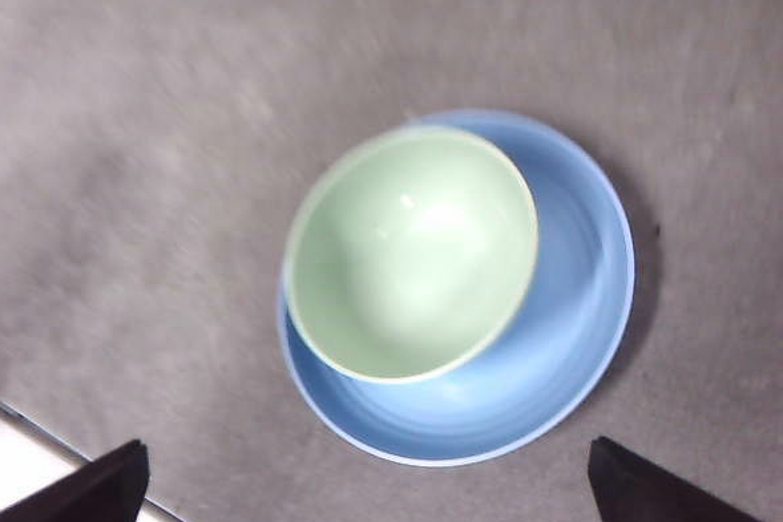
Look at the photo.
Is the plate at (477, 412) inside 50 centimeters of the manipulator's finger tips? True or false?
True.
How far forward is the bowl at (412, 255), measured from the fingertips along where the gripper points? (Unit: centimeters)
The bowl at (412, 255): 24.4 centimeters.
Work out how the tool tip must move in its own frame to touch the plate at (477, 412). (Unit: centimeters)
Go 5.8 centimeters to the right, 9.2 centimeters down and 17.5 centimeters forward.
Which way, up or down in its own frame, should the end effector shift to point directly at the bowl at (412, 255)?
For pointing at the bowl at (412, 255), the required vertical shift in the end effector's frame is down.
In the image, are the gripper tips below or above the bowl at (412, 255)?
The gripper tips appear below the bowl at (412, 255) in the image.
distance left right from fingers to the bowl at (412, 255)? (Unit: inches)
Approximately 1.0 inches to the right.
